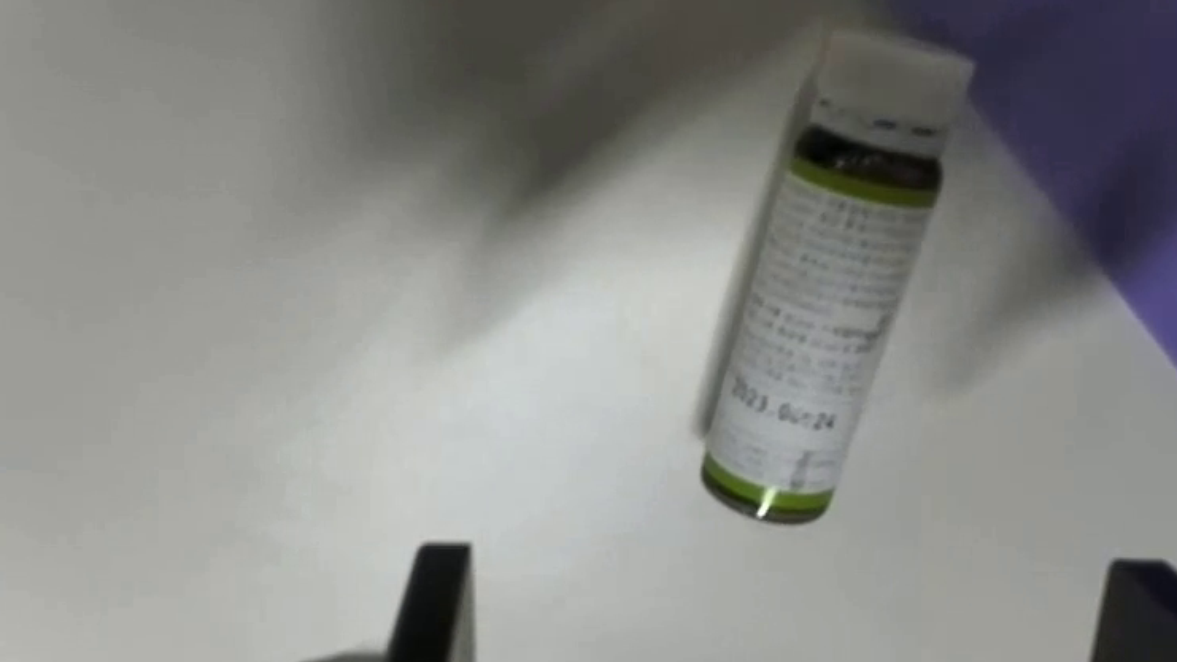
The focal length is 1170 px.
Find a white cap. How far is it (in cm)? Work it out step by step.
Location: (893, 83)
Opposite edges: (819, 64), (965, 98)
Size in pixels = √((965 − 819)² + (98 − 64)²) = 150 px
Actual size ≈ 2.2 cm
Depth = focal length × actual size / size in pixels = 1170 × 2.2 / 150 = 17.2 cm
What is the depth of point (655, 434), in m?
0.22
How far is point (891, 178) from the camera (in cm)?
17.5
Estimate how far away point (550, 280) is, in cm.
20.6
